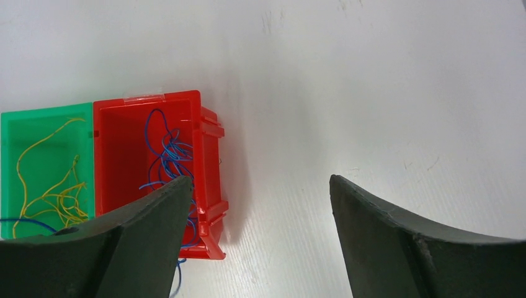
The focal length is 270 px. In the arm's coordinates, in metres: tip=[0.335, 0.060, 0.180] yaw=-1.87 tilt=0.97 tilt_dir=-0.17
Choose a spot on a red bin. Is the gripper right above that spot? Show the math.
Red bin: pixel (124, 158)
Spot straight below the gripper: (288, 174)
Gap right in the image: about -0.185 m
Gap up in the image: about 0.019 m
Image right, in the arm's axes = (cos(yaw), sin(yaw)) = (cos(-1.87), sin(-1.87)) = (-0.295, -0.956)
Image up, in the arm's axes = (-sin(yaw), cos(yaw)) = (0.956, -0.295)
Move = gap right * image right + gap up * image up = -0.185 * (-0.295, -0.956) + 0.019 * (0.956, -0.295) = (0.073, 0.171) m
Goal = tip + move = (0.335, 0.060) + (0.073, 0.171) = (0.408, 0.231) m
Length of the move = sqrt(0.073^2 + 0.171^2) = 0.186 m
Lined up (within 0.02 m)? 0.186 >= 0.02, so no
